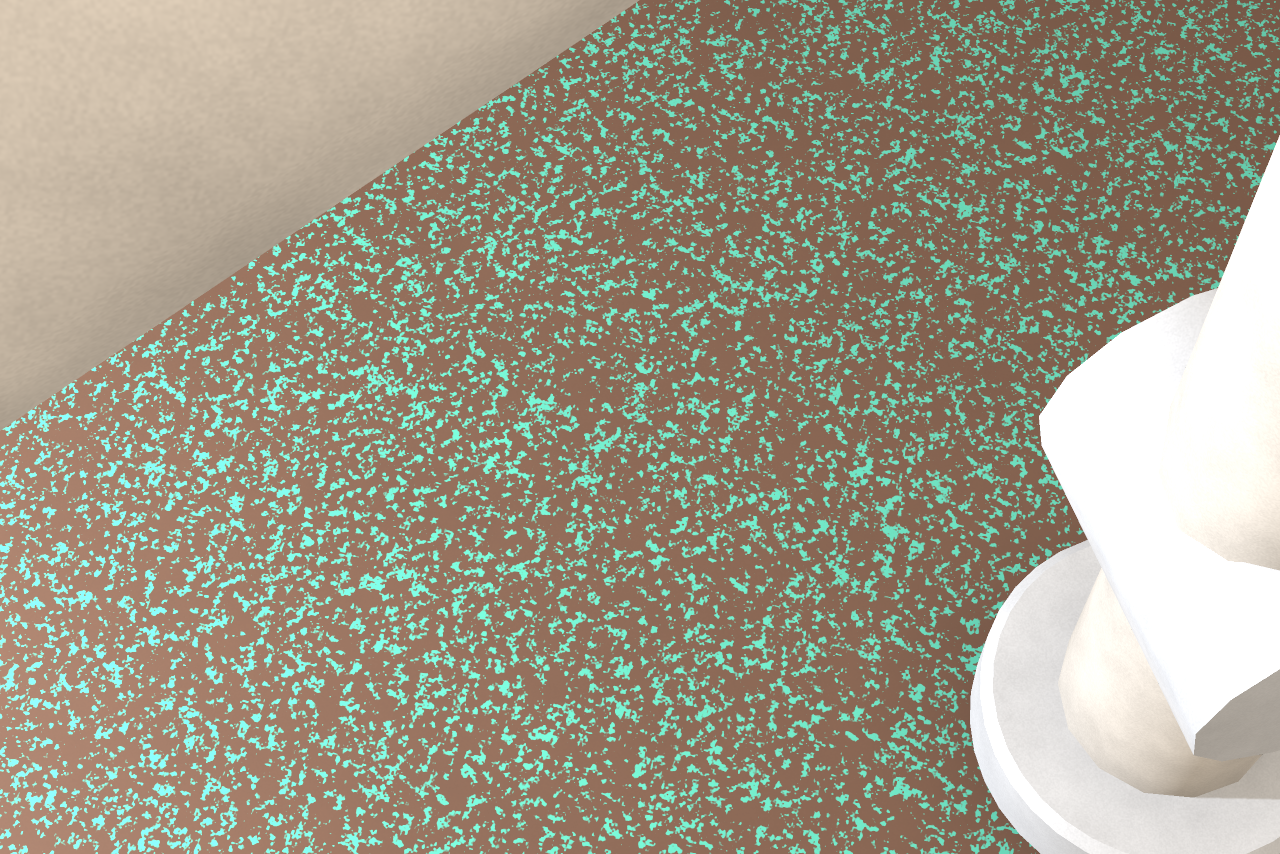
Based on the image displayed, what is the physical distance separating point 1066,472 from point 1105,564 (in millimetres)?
30

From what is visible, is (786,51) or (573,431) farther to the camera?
(786,51)

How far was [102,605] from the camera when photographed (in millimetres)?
826

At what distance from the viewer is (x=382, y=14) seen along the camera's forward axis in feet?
0.739

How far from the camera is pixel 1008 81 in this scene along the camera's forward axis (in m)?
0.944

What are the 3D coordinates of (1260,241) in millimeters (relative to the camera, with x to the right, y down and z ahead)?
(145, -43, 510)

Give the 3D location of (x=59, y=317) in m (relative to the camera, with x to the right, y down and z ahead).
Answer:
(-0.064, -0.012, 0.240)

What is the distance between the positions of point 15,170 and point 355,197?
696 millimetres

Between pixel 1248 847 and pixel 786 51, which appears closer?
pixel 1248 847

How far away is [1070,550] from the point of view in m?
0.801

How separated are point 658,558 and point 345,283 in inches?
7.04

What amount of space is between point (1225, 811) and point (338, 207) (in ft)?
1.410

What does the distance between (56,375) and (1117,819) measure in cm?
56.5

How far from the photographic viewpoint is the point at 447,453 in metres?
0.857

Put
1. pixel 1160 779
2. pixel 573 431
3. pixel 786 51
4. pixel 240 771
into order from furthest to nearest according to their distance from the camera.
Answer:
pixel 786 51 > pixel 573 431 > pixel 240 771 > pixel 1160 779

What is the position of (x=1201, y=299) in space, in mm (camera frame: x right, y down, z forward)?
(162, -37, 627)

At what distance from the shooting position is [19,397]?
255 millimetres

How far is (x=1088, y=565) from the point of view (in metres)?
0.795

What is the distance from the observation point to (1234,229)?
2.978 feet

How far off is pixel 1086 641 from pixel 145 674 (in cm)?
34.5

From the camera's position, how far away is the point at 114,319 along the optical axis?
0.249 m

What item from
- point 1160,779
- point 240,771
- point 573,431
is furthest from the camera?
point 573,431
